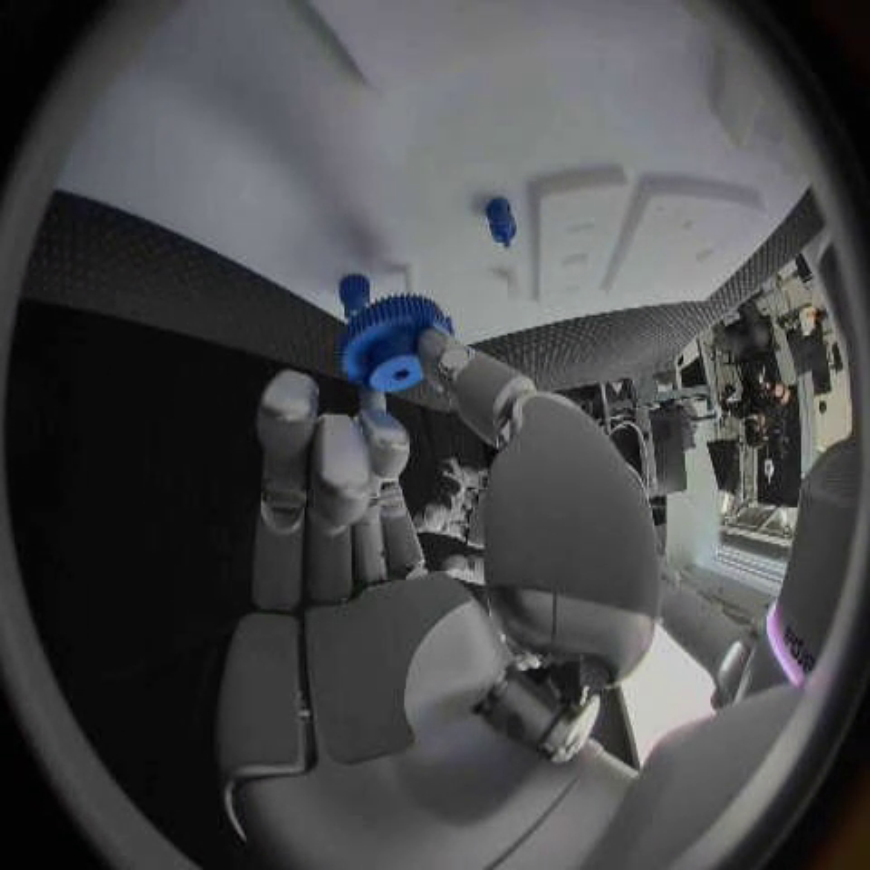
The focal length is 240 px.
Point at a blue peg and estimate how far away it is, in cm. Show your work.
Location: (501, 220)
Endpoints: (494, 198), (509, 247)
Size in the image = √((509 - 494)² + (247 - 198)²) = 51 px
True size ≈ 2.3 cm
Distance = focal length × true size / size in the image = 240 × 2.3 / 51 = 10.8 cm
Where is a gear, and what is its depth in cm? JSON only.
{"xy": [390, 339], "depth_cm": 11.5}
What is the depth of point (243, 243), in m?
0.10
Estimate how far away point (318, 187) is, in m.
0.08
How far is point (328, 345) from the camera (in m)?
0.24
